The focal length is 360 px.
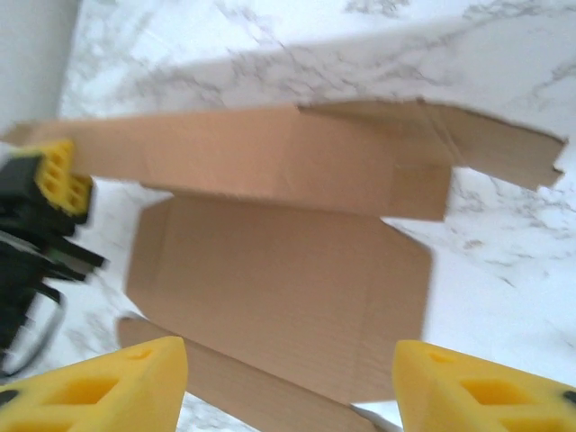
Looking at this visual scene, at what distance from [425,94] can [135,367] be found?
306 mm

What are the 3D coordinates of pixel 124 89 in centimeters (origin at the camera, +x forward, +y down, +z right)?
(54.0, -19.9, -25.0)

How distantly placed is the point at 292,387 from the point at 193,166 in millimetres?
229

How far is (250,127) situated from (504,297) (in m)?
0.214

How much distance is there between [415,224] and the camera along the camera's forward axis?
291mm

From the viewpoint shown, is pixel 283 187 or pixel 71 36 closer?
pixel 283 187

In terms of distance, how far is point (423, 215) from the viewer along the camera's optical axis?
0.289 metres

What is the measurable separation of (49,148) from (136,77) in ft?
1.071

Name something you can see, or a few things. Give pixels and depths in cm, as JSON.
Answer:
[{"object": "cardboard", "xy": [279, 279], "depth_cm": 35.0}]

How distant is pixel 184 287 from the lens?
0.413m

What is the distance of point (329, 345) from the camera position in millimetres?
312

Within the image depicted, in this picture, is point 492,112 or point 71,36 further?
point 71,36

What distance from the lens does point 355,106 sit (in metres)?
0.162

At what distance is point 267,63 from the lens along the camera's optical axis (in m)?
0.399

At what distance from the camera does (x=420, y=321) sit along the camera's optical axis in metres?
0.278

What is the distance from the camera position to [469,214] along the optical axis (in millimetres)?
272

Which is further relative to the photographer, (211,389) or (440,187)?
(211,389)

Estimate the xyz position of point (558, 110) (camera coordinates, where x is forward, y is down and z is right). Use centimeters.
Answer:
(25.1, -7.8, 19.4)
